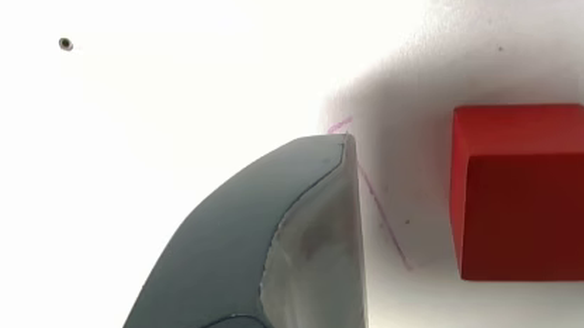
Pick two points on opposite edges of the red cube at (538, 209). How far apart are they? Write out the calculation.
Physical span ≈ 5.3 cm
Endpoints: (538, 104), (538, 280)
Span in the image = 280 − 104 = 176 px
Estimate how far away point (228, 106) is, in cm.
17.9
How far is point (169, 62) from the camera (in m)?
0.173
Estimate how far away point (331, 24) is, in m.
0.165
